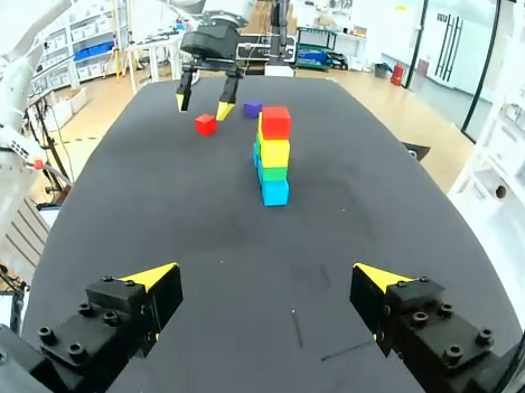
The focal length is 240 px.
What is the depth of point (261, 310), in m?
0.209
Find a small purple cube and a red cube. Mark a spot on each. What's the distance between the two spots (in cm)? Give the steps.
Small purple cube: pixel (251, 108), depth ≈ 49.7 cm
Red cube: pixel (275, 117), depth ≈ 25.7 cm
Difference in the image plane ≈ 10.7 cm
Depth difference = 49.7 - 25.7 = 24.0 cm
Distance = √(difference in the image plane² + depth difference²) = √(10.7² + 24.0²) = 26.3 cm
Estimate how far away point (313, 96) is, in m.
0.636
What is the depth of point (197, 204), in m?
0.308
